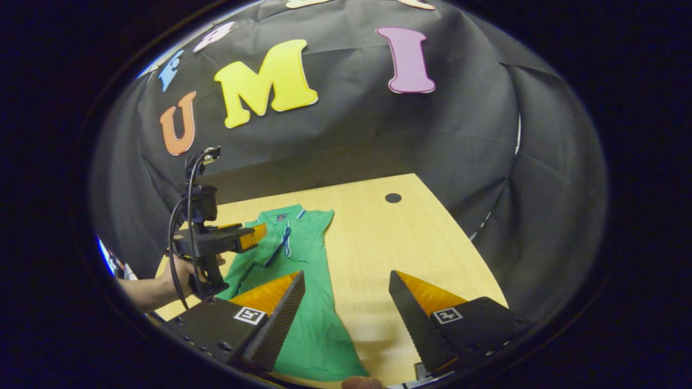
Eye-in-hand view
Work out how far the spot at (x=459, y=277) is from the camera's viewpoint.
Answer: ~277 mm.
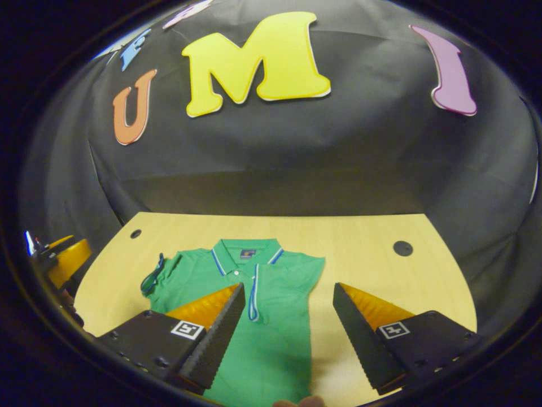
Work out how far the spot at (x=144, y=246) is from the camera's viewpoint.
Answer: ~468 mm.
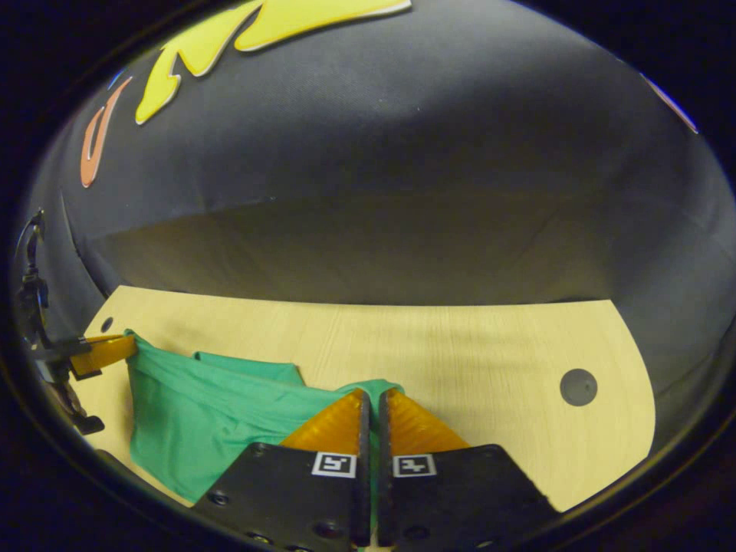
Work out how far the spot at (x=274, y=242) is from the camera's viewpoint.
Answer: ~234 mm.
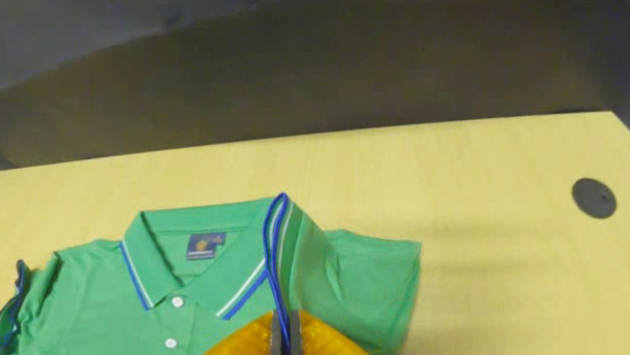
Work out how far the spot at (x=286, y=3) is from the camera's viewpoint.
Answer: ~232 mm.
